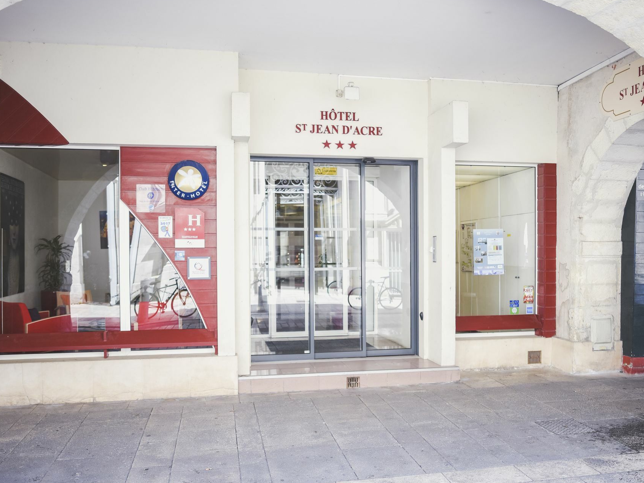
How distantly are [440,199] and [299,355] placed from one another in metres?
2.48

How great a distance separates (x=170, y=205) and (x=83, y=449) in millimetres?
2478

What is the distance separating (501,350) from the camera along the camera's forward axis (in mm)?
6542

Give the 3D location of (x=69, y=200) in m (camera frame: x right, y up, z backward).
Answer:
(-2.64, 0.42, -5.41)

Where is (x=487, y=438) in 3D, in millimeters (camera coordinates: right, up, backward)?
(1333, -1589, -4292)

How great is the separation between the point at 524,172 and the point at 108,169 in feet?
16.6

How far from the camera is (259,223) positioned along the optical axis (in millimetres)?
6430

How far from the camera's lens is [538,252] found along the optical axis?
22.4 feet

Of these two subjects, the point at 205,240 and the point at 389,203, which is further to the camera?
the point at 389,203

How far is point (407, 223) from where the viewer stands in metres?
6.69

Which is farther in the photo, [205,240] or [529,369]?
[529,369]

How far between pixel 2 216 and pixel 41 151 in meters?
0.77

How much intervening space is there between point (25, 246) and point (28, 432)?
1.94 meters

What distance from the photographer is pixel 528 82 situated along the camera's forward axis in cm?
658

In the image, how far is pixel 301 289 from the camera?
653cm

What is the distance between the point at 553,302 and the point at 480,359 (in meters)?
1.22

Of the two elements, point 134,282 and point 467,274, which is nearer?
point 134,282

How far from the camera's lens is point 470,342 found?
6433 millimetres

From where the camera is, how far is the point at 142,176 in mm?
5432

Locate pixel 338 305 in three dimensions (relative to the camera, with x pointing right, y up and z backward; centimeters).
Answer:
(21, -81, -666)

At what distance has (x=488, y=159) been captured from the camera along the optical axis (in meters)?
6.58
